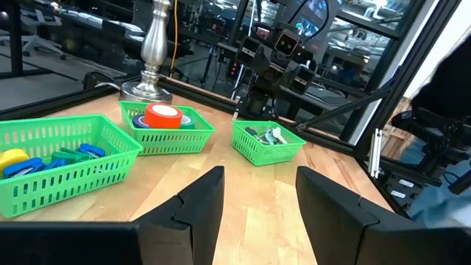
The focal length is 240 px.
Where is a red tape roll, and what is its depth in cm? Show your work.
Position in the image: (163, 118)
Opposite edges: (145, 115), (182, 115)
Size in pixels = 182 - 145 = 37 px
Real size: about 6.0 cm
Depth = focal length * real size / size in pixels = 240 * 6.0 / 37 = 38.9 cm
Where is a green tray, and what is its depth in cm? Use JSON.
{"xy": [33, 191], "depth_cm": 23.6}
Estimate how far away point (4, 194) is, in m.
0.216
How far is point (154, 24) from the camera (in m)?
0.540
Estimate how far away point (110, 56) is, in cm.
336.8
